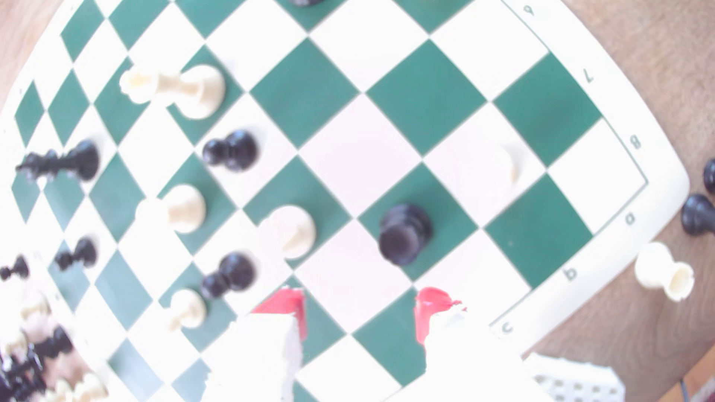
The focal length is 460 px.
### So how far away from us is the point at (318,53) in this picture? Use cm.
18.0 centimeters

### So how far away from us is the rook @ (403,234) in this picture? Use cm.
15.3 centimeters

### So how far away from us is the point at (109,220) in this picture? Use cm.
20.4 centimeters

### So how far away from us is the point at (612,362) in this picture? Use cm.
18.9 centimeters

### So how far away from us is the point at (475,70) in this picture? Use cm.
17.4 centimeters

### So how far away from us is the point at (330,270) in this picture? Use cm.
19.3 centimeters

